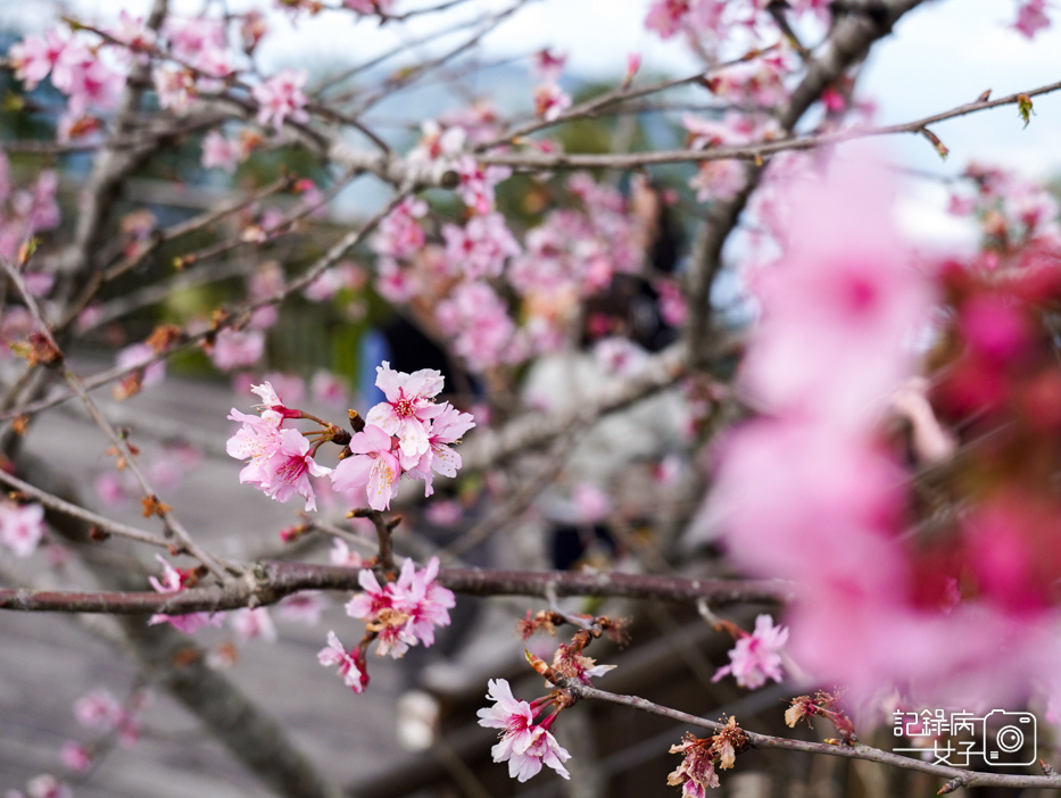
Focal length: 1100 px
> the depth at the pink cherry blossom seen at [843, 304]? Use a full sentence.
The pink cherry blossom seen at [843, 304] has a depth from the camera of 0.167 metres.
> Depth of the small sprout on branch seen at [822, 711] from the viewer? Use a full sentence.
The distance from the camera to the small sprout on branch seen at [822, 711] is 0.278 metres.
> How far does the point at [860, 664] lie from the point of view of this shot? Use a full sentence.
The camera sees the point at [860, 664] at a depth of 0.173 metres.
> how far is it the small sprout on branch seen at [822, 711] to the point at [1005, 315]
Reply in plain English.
Straight-line distance, the small sprout on branch seen at [822, 711] to the point at [1005, 315]: 0.135 metres.
